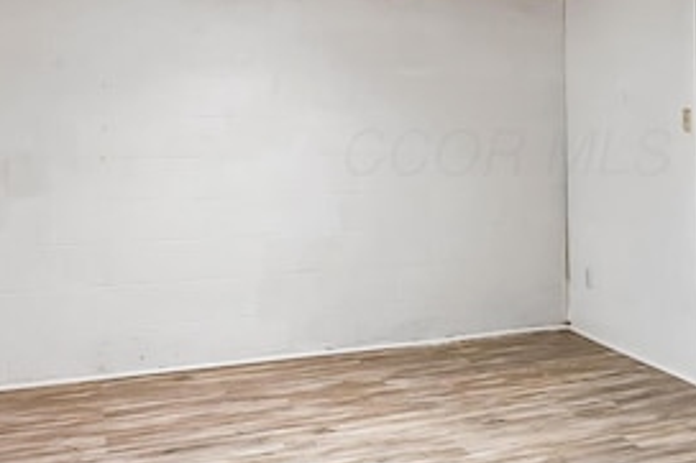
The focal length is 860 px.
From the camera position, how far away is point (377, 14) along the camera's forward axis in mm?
5292

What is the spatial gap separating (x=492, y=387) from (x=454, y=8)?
2.42 m

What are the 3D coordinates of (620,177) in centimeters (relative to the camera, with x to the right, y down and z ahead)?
(166, -32, 504)

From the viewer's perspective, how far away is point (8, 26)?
4832 millimetres

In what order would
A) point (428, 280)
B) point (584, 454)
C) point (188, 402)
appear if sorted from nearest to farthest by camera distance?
point (584, 454) → point (188, 402) → point (428, 280)

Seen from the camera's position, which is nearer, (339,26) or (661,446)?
(661,446)

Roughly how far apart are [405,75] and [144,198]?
1.68m

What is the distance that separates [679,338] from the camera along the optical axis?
455cm

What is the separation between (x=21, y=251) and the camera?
496 centimetres

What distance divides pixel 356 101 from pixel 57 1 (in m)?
1.71

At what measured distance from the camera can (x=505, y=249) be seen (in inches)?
221

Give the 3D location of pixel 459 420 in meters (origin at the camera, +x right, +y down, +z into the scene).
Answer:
(0.54, 0.88, 4.09)

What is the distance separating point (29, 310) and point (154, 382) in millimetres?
752

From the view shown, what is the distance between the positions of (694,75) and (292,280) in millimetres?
2626

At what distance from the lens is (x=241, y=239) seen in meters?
5.23

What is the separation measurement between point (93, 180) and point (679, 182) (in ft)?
10.5

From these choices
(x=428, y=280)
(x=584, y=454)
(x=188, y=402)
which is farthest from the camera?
(x=428, y=280)

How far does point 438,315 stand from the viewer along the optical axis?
5.55 meters

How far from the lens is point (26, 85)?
4878mm

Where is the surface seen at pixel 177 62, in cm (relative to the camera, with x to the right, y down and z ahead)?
(-94, -97, 504)

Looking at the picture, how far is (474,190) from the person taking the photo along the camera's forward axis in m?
5.53

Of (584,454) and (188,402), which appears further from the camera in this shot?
(188,402)

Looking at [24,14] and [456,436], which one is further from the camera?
[24,14]
